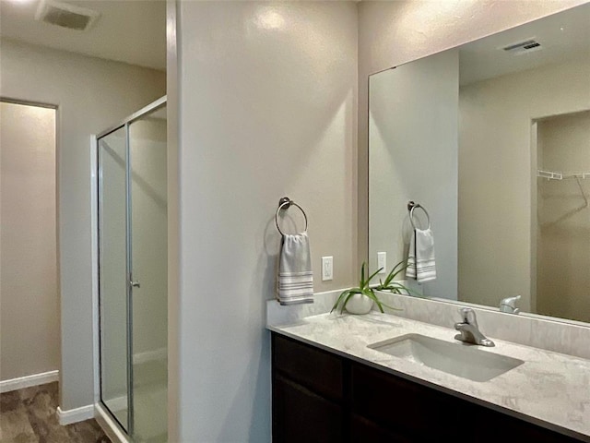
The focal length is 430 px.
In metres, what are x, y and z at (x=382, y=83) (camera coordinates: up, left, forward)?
(0.68, -0.43, 2.15)

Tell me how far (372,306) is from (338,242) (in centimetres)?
36

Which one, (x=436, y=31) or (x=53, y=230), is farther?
(x=53, y=230)

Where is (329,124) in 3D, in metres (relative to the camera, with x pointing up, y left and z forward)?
(0.48, -0.17, 2.12)

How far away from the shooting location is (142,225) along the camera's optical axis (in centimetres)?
242

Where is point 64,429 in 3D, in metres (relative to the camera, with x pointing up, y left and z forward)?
(-1.33, 1.48, 2.78)

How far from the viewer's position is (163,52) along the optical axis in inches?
110

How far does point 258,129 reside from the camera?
6.17 feet

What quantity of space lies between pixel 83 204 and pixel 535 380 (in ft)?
8.81

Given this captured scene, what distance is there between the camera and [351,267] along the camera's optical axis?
2.23m

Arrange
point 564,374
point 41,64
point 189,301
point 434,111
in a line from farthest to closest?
point 41,64 → point 434,111 → point 189,301 → point 564,374

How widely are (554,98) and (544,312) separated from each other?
0.79 m

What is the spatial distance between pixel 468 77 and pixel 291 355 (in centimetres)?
138

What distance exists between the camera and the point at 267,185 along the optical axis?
1908mm

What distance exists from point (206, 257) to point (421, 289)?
1.01 meters

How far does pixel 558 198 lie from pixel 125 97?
8.84 feet

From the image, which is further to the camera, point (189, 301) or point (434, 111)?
point (434, 111)

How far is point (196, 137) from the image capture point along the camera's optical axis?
1.70m

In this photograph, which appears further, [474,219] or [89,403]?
[89,403]

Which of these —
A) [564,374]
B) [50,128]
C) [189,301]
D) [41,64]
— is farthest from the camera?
[50,128]

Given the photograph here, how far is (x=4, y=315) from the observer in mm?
3400

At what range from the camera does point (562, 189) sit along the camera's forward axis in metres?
1.57

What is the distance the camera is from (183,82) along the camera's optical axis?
1.67 m
